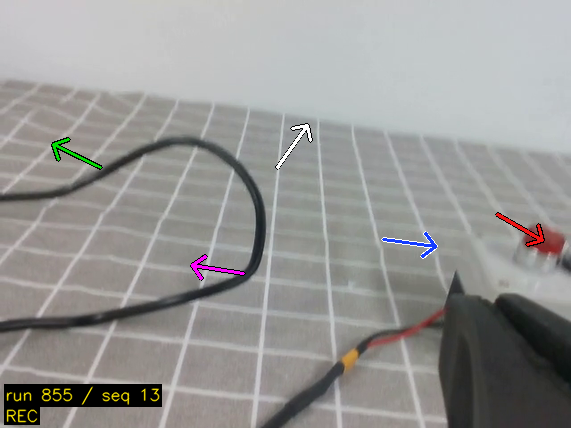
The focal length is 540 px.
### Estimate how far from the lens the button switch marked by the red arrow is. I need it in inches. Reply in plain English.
Maybe 13.8 inches.

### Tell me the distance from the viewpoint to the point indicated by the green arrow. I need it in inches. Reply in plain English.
It's roughly 23.8 inches from the lens.

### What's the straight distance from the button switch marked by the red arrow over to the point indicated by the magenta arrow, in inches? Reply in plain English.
Straight line: 9.9 inches.

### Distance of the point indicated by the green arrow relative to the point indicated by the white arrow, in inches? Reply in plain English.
roughly 13.2 inches

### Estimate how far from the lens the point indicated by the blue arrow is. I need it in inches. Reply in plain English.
19.6 inches.

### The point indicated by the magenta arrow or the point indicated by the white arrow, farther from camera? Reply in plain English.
The point indicated by the white arrow is the more distant one.

